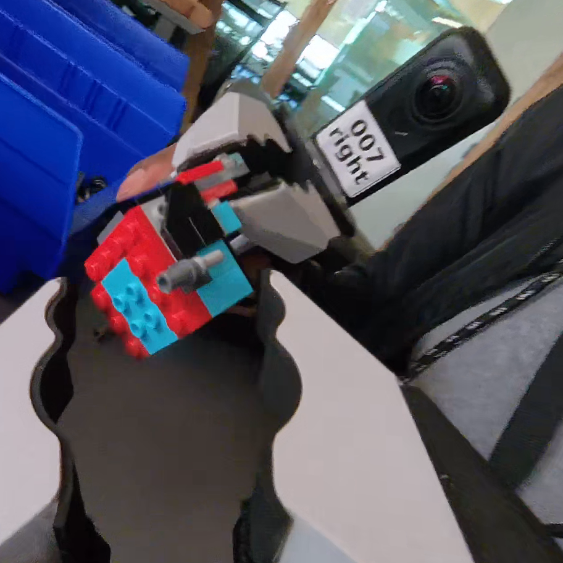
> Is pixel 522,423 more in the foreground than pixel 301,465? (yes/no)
no
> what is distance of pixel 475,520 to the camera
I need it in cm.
7.4 cm
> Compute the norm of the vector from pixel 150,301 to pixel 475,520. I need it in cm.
7.9 cm
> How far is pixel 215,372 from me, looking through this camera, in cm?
31.7 cm
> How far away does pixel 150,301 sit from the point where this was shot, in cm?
11.9 cm
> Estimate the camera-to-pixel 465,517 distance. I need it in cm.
7.4 cm
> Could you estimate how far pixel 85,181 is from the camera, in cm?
39.0 cm
